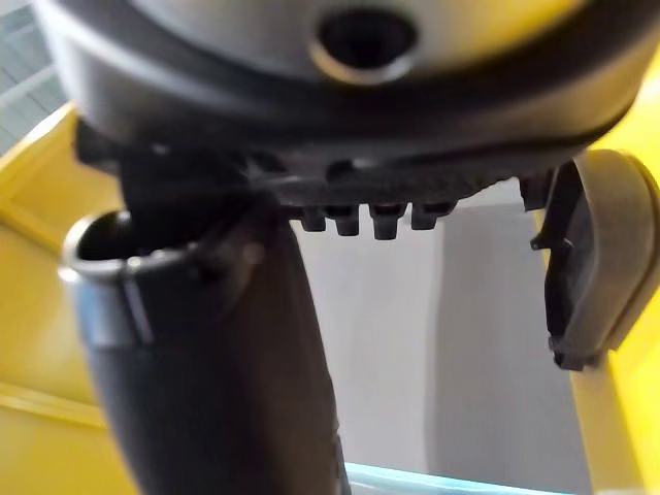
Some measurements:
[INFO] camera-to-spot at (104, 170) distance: 61 mm.
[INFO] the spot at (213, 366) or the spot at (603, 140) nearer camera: The spot at (213, 366).
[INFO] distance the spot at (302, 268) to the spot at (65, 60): 56 mm.
